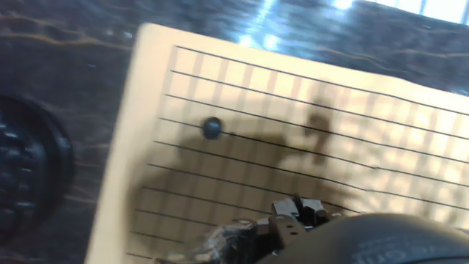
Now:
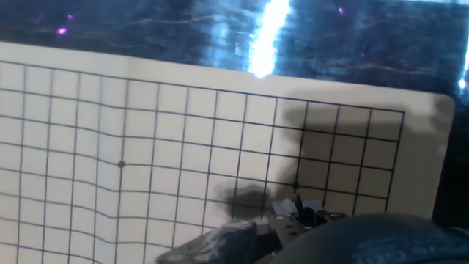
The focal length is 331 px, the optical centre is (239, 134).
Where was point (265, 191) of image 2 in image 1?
out of view
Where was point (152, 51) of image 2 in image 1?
[412, 76]
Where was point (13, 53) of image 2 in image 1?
[288, 65]
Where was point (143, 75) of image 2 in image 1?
[402, 95]
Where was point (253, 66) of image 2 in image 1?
out of view
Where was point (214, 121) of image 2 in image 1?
[454, 139]
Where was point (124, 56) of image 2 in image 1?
[388, 78]
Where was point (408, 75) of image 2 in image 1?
out of view
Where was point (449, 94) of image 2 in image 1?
out of view
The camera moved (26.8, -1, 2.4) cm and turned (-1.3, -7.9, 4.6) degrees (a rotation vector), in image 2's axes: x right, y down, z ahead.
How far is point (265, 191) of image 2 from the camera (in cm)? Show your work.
Match in image 1: out of view, so can't triangulate
Estimated depth: about 26.8 cm
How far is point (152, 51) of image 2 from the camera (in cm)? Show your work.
Match in image 1: (412, 76)
Lens distortion: small
Corrected for the turn = (412, 76) rotated by (1.3, 7.9, -4.6) degrees = (470, 46)
Disparity in x = 470 - 152 = 318 px
Pixels from centre = 470 - 239 = 231 px
Depth = (focal length * move right - pixels from centre * move ahead) / disparity = (331 * 26.8 - 231 * 2.4) / 318 = (8870.8 - 554.4) / 318 = 8316.4 / 318 = 26.2 cm
